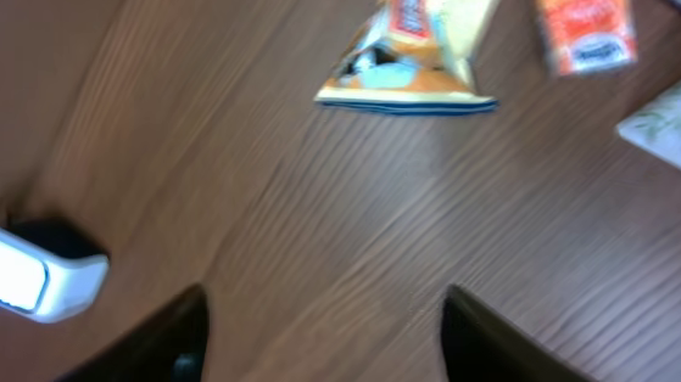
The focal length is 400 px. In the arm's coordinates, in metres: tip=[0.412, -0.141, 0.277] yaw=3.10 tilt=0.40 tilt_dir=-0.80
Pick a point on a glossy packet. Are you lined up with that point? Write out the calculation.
Glossy packet: at (582, 0)
Where the gripper would land: (415, 154)
Gap right in the picture ≈ 0.117 m
Gap up in the picture ≈ 0.121 m
Picture right, in the arm's axes = (cos(yaw), sin(yaw)) = (cos(3.10), sin(3.10)) = (-0.999, 0.042)
Picture up, in the arm's axes = (-sin(yaw), cos(yaw)) = (-0.042, -0.999)
Move = gap right · picture right + gap up · picture up = 0.117 · (-0.999, 0.042) + 0.121 · (-0.042, -0.999) = (-0.122, -0.116) m
Target = tip + move = (0.412, -0.141) + (-0.122, -0.116) = (0.290, -0.257) m
Distance to move = √((-0.122)² + (-0.116)²) = 0.168 m
Lined up (within 0.02 m)? 0.168 ≥ 0.02, so no
